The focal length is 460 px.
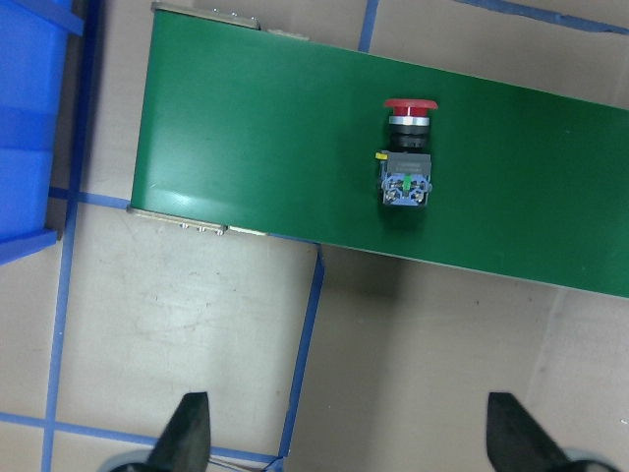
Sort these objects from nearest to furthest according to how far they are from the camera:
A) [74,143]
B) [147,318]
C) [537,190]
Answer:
1. [537,190]
2. [74,143]
3. [147,318]

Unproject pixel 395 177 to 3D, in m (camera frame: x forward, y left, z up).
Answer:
(0.340, -0.058, 0.045)

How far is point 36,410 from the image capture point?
0.463 metres

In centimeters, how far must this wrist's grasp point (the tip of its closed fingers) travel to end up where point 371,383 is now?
32.4

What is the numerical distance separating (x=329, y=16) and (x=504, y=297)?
31.5 cm

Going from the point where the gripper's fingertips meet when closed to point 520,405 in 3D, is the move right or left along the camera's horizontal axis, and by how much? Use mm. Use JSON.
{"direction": "right", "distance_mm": 48}

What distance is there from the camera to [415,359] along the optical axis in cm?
46.4

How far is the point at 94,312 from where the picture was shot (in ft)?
1.469

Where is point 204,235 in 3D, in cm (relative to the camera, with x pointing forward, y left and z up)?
(43.8, 10.8, 0.2)

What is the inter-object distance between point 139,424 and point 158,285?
15.0 centimetres

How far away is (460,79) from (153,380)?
398mm

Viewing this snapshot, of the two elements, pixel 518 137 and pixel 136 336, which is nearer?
pixel 518 137

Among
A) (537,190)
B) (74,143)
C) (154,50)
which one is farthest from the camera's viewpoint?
(74,143)

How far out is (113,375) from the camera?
459 millimetres

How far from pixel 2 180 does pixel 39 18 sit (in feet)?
0.423

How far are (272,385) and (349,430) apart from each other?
9.4cm

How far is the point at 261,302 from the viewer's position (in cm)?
45.0

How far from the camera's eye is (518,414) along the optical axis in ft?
0.421

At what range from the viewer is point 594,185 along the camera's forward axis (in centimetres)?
36.9

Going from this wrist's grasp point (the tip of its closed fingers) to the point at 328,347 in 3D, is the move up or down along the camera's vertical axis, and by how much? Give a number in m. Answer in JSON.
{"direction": "down", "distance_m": 0.053}

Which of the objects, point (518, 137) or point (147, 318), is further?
point (147, 318)

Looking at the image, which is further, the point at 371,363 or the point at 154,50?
the point at 371,363

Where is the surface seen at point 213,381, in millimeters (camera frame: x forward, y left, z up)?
(463, 105, -145)

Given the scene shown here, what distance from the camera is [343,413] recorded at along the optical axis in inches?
18.58

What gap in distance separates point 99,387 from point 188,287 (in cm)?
14.0

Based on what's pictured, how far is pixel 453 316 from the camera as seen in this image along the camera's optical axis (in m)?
0.458

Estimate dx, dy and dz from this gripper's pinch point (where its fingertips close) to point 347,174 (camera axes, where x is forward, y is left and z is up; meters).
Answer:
(0.201, -0.012, 0.108)
